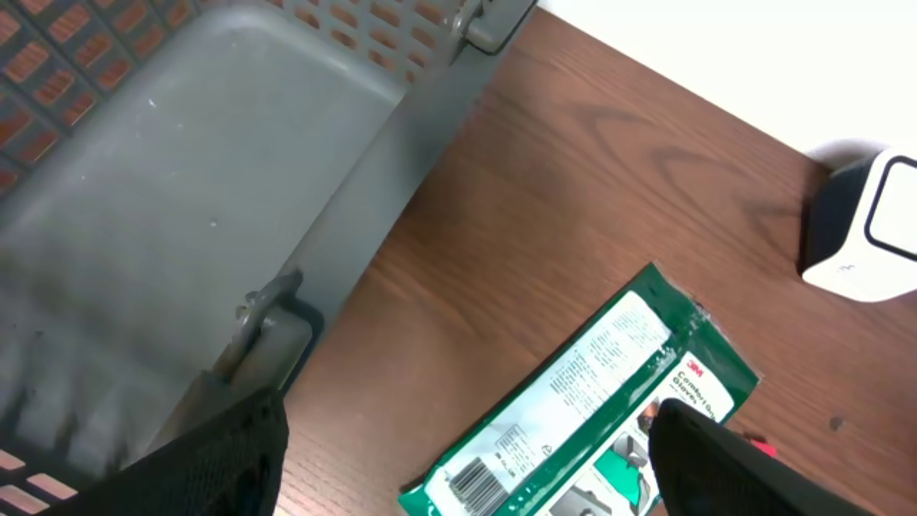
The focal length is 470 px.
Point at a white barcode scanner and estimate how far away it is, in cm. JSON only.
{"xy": [861, 244], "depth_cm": 40.9}
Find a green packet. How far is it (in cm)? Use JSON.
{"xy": [552, 457], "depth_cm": 35.6}
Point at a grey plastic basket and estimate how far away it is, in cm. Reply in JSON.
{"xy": [227, 129], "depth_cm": 38.0}
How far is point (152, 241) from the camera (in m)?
0.350
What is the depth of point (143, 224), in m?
0.351
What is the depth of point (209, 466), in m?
0.074
